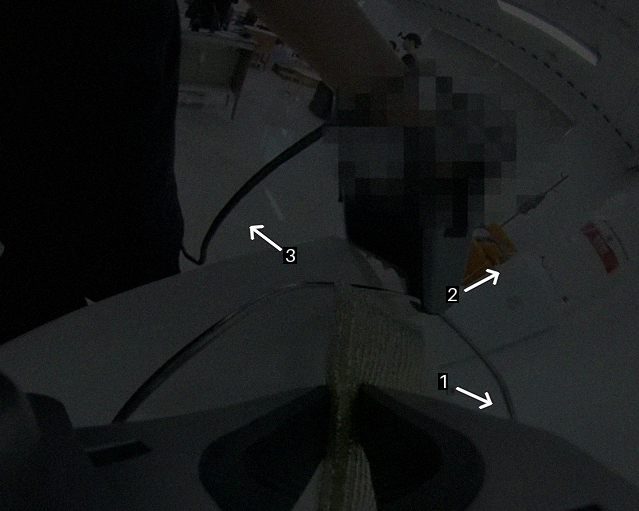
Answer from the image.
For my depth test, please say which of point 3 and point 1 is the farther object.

Farther: point 3

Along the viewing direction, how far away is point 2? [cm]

Approximately 71.4 centimetres.

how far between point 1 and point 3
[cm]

Roughly 141.0 centimetres.

